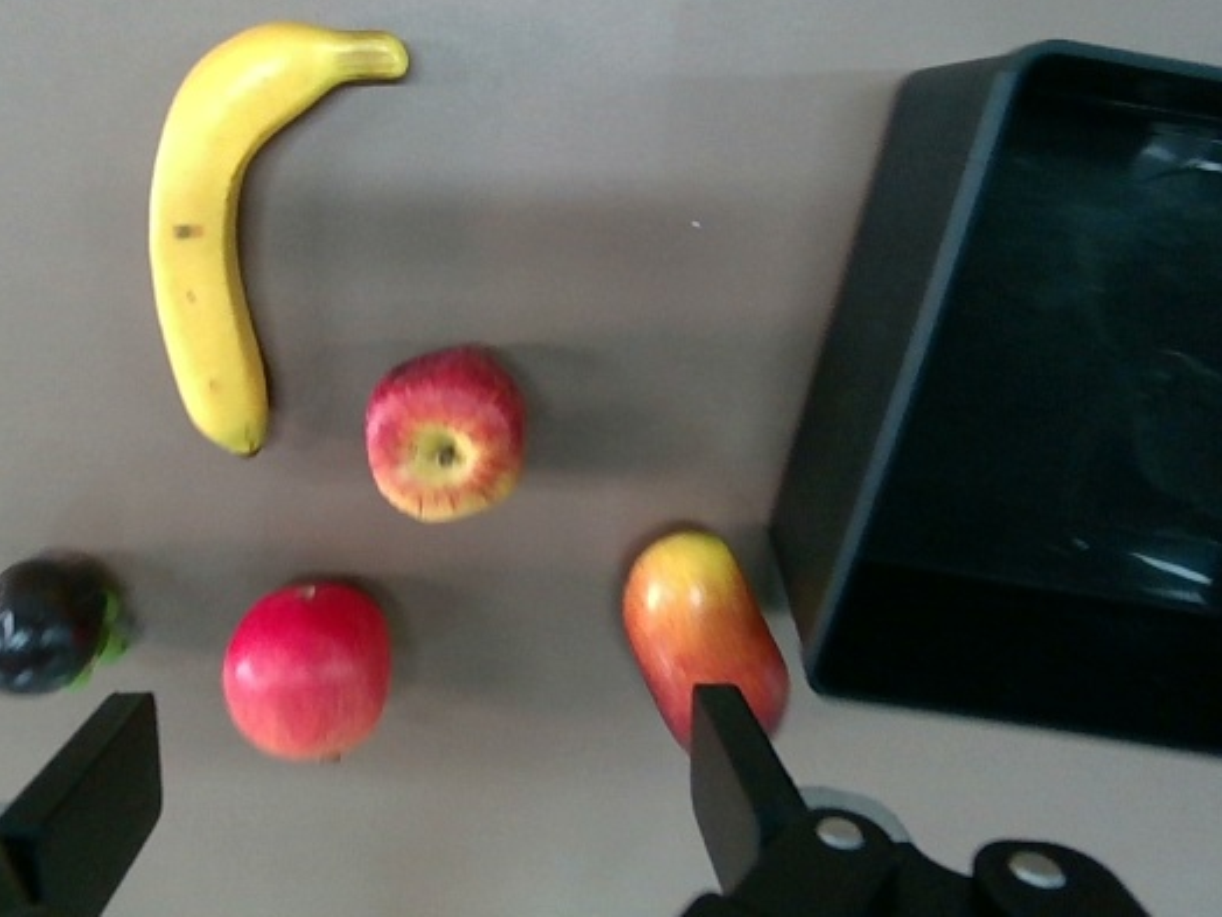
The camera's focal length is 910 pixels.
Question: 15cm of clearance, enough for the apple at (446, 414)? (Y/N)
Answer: Y

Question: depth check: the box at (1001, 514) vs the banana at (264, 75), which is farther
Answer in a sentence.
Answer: I'd go with the box.

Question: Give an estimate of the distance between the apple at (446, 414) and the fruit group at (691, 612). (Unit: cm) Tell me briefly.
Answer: Somewhere around 14.1cm.

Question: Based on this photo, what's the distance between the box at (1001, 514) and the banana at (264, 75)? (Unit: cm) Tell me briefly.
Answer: 38.3cm or so.

